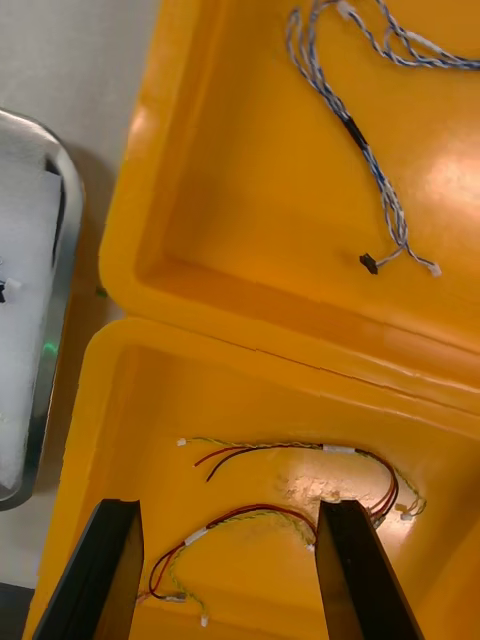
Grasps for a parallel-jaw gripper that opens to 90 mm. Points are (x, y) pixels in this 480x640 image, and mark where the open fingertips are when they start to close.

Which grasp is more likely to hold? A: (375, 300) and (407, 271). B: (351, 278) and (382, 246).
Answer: B

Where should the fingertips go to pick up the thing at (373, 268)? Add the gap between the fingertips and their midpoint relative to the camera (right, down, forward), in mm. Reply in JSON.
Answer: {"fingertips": [[350, 274], [381, 248]], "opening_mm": 24, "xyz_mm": [84, -36, 246]}

